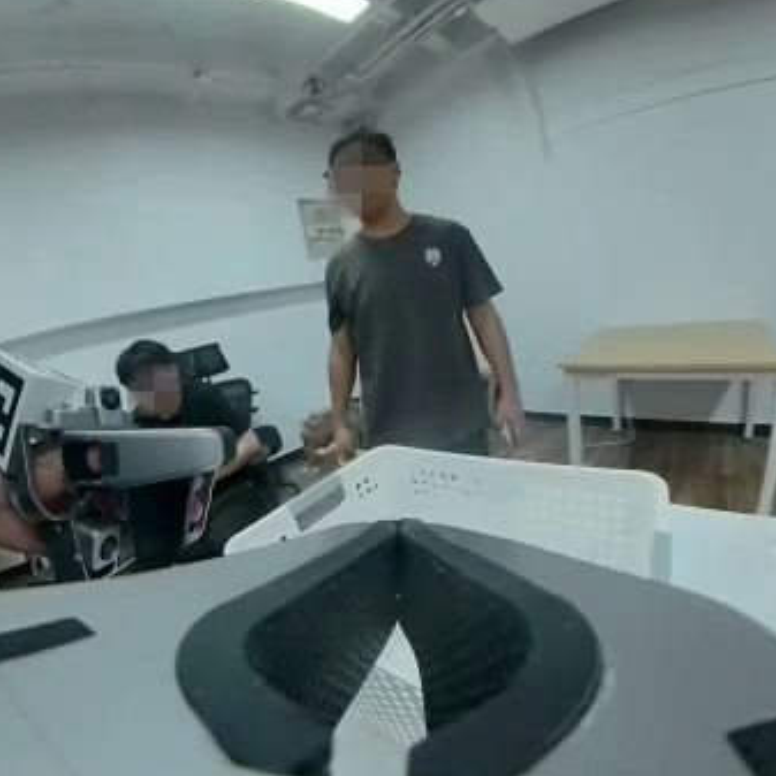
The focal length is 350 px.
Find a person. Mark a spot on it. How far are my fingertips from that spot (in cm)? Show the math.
Where the fingertips would meet: pixel (376, 516), depth ≈ 10.7 cm
Person: pixel (411, 328), depth ≈ 95.9 cm
Ahead = object depth − fingertip depth = 95.9 − 10.7 = 85.2 cm
Right of the fingertips ≈ 4.2 cm
Down from the fingertips ≈ -12.1 cm
Total distance = √(ahead² + right² + down²) = √(85.2² + 4.2² + (-12.1)²) = 86.2 cm
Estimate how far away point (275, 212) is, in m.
2.791
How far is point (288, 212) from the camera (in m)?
2.881
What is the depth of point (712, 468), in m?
1.520
